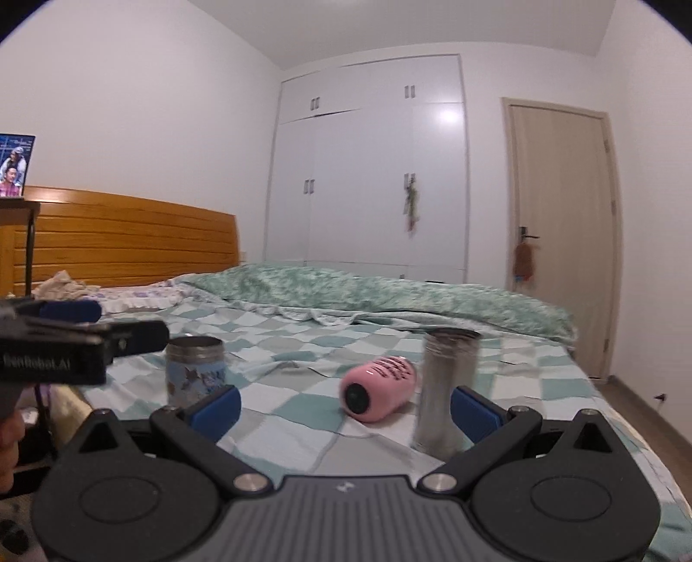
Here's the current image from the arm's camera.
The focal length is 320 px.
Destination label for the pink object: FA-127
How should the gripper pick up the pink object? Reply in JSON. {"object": "pink cylindrical object", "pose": "lying on its side", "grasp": "close the jaws across its rounded body", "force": "gentle but firm", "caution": "it may roll, so approach slowly"}
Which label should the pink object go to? The pink object should go to FA-127.
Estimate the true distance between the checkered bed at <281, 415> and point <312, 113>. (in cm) 281 cm
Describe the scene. Several cylindrical containers rest on checked bedding, with a black and blue gripper in the foreground. Behind them are a wooden headboard, a tall white wardrobe and a closed door. Part of another device and someone's fingers show at the left edge.
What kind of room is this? A bedroom
